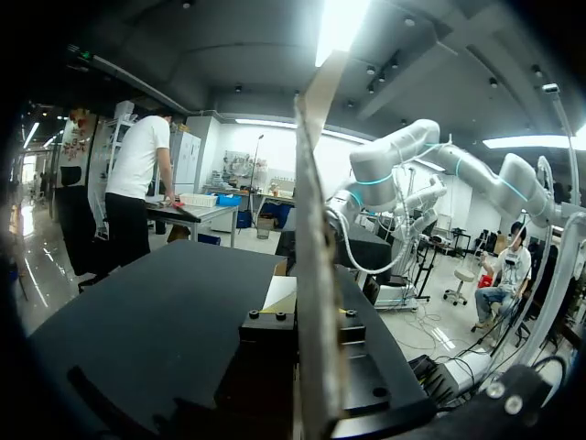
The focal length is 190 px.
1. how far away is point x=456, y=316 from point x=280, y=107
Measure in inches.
192 inches
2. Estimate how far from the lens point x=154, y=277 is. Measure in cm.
38 centimetres
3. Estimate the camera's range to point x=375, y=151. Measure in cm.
42 centimetres
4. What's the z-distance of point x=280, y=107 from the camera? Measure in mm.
3751 millimetres
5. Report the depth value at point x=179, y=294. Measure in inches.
14 inches
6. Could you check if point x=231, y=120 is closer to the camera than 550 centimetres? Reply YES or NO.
YES
